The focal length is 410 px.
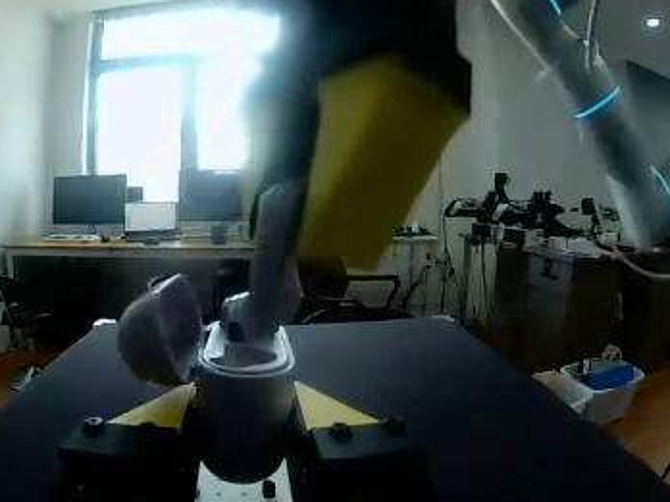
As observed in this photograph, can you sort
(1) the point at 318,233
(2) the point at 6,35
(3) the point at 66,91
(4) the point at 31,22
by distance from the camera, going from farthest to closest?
1. (3) the point at 66,91
2. (4) the point at 31,22
3. (2) the point at 6,35
4. (1) the point at 318,233

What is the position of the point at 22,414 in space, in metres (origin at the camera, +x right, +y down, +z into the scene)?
(-0.333, 0.192, 0.323)

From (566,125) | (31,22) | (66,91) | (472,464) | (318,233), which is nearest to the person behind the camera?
(318,233)

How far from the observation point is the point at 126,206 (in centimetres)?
235.6

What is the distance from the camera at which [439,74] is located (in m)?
0.070

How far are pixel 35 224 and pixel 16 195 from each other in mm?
317

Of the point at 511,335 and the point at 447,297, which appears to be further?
the point at 447,297

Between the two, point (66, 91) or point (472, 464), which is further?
point (66, 91)

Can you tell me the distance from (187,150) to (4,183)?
1379 millimetres

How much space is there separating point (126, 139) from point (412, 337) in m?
2.891

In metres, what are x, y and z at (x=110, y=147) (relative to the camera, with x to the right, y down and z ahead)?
(-1.725, -0.822, 2.742)

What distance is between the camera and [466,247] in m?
2.642

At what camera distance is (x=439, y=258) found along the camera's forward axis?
2779 millimetres

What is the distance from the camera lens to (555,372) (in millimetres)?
1492

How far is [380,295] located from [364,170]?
7.920ft

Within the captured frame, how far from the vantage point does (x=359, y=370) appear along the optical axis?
1.806ft

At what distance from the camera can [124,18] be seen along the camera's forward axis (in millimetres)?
2564

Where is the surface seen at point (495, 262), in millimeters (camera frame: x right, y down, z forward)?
(984, 75, 2331)

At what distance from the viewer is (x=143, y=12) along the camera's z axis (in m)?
2.570

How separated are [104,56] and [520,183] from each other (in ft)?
11.369

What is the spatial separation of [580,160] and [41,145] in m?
4.260

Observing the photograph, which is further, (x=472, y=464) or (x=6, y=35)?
(x=6, y=35)

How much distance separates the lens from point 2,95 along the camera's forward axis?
182.1cm
